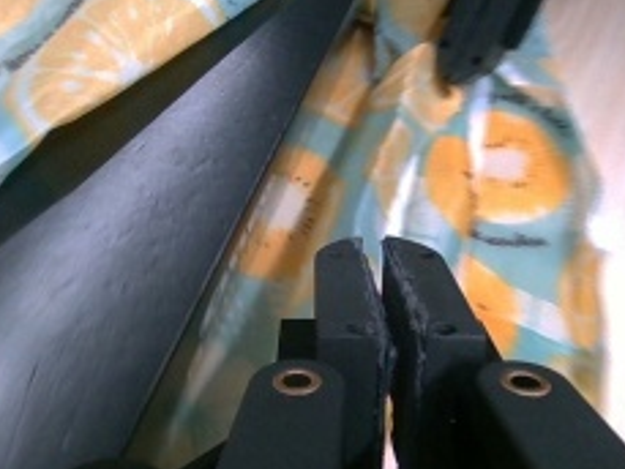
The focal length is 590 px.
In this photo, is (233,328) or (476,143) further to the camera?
(476,143)

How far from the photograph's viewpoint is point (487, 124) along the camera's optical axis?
212mm

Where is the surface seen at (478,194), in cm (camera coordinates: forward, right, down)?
(19.8, 5.6, -1.3)

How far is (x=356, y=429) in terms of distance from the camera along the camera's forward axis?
0.253ft

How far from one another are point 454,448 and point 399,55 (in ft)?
0.534

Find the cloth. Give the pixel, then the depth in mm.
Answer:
[481,181], 200 mm

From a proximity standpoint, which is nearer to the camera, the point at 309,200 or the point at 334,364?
the point at 334,364

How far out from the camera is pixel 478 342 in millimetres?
75

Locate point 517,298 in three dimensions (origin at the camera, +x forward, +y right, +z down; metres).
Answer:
(0.182, 0.064, 0.020)

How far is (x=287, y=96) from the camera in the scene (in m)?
0.157

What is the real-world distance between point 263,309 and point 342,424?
0.109 m

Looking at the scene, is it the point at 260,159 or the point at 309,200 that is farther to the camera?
the point at 309,200

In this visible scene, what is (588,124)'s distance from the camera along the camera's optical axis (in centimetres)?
21.9

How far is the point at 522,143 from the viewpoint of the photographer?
0.691 feet

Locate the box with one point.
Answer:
(83, 320)

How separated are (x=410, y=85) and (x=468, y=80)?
0.079ft

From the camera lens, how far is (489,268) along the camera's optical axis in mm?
186

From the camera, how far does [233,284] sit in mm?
172

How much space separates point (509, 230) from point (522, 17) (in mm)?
70
